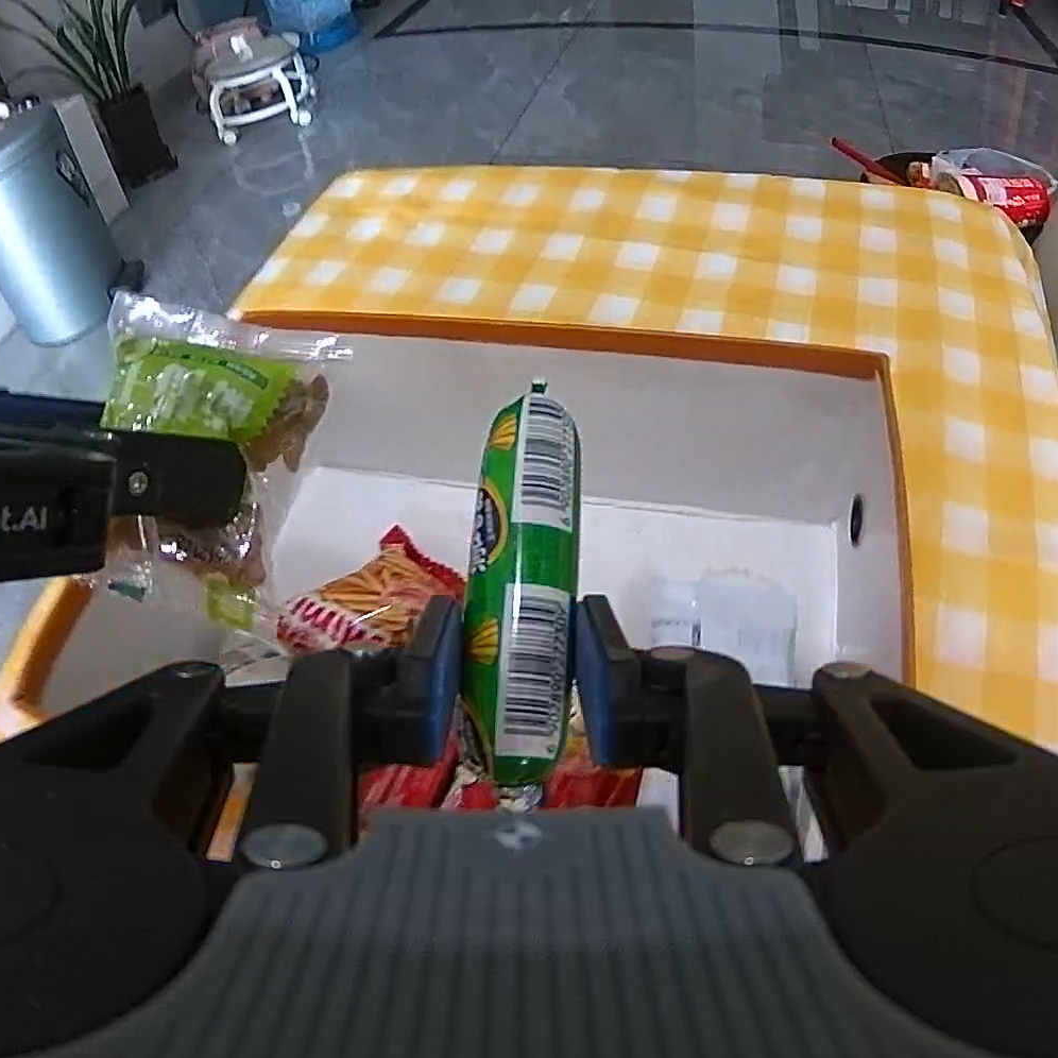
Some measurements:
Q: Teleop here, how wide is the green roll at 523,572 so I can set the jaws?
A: 1.9 centimetres
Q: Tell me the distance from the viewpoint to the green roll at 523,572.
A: 14.0 centimetres
